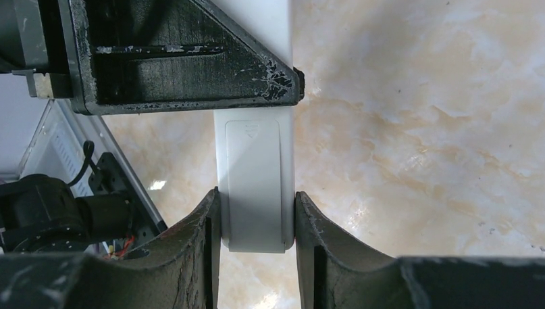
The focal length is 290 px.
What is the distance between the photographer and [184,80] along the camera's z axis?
11.5 centimetres

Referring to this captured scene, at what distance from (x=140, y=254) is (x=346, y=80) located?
23.4cm

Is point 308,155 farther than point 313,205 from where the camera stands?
Yes

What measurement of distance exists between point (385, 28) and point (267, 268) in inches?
9.91

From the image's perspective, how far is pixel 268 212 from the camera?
0.434 ft

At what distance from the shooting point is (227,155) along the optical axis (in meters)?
0.131

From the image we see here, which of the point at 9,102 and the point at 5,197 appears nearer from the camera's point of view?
the point at 5,197

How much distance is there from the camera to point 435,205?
0.226 meters

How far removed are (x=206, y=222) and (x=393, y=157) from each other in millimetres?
188

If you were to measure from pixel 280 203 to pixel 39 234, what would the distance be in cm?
28.6

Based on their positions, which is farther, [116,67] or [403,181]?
[403,181]

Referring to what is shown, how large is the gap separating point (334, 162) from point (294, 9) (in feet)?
0.516

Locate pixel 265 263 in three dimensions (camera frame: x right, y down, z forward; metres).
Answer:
(-0.007, 0.113, 0.302)

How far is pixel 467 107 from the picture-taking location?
0.712 feet

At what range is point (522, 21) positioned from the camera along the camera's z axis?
0.663ft

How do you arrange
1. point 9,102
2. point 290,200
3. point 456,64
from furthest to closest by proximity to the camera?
1. point 9,102
2. point 456,64
3. point 290,200

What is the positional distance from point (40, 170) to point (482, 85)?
70.4 cm

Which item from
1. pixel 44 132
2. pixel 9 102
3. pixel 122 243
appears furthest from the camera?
pixel 44 132

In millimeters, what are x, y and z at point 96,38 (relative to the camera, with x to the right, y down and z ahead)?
(-65, -43, 107)

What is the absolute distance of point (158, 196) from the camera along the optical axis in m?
0.389

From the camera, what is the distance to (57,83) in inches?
4.12

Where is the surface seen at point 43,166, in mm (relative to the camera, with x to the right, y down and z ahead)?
(-443, 23, 553)

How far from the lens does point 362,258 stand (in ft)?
0.229
